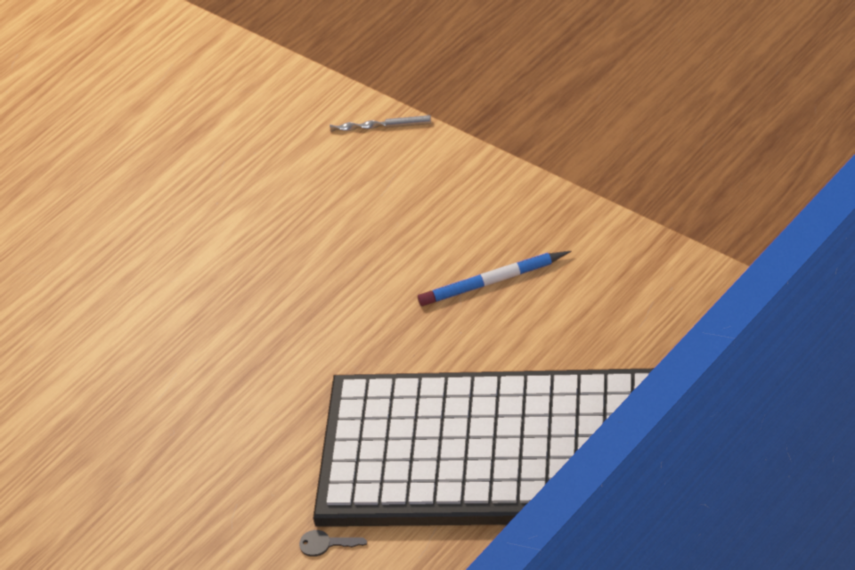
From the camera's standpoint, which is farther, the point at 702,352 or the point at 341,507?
the point at 341,507

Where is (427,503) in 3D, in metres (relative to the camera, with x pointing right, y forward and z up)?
(0.000, 1.494, -0.149)

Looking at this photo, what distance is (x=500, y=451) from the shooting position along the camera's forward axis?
4.970ft

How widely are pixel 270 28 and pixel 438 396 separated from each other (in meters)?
1.686

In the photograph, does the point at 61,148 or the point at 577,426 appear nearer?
the point at 577,426

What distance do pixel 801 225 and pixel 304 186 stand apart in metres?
0.758

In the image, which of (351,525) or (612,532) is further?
(351,525)

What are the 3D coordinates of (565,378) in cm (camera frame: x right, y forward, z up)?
(9.7, 155.3, -6.7)

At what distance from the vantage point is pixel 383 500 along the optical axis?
1498 millimetres

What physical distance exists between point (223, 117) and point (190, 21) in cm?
13.5

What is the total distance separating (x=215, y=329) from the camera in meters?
1.652

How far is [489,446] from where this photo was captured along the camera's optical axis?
151.9 centimetres

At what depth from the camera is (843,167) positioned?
1.068 m

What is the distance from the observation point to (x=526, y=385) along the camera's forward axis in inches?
61.31

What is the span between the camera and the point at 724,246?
2.757m

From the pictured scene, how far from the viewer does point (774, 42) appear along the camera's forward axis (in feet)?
9.880

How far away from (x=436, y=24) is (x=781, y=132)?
540 millimetres
